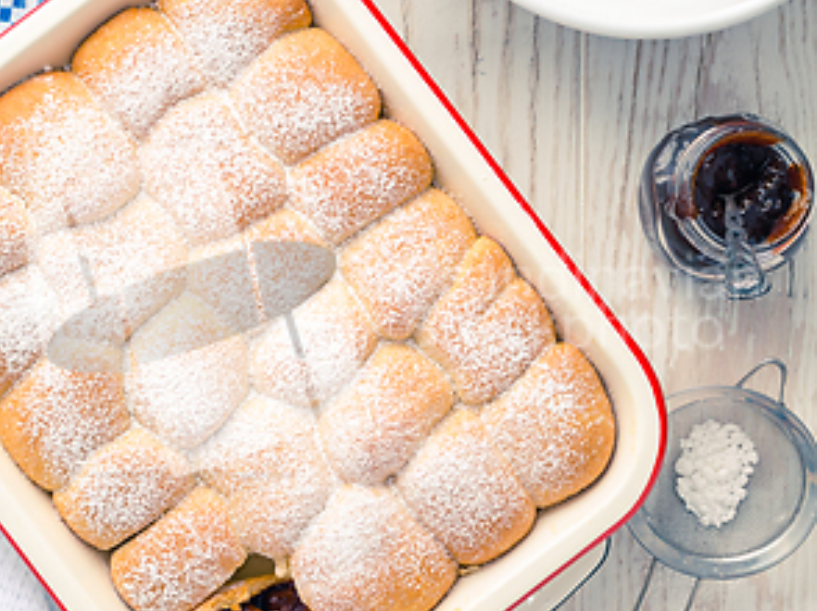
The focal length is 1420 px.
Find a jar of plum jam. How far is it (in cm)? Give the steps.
Location: (723, 179)
Edge pixels: (640, 212), (812, 176)
Size in the image = sqrt((812 - 640)^2 + (212 - 176)^2) = 176 px
Actual size ≈ 6.8 cm
Distance = focal length * actual size / size in the image = 1420 * 6.8 / 176 = 54.9 cm
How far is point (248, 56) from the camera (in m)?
0.52
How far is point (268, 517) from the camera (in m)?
0.52
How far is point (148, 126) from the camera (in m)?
0.52
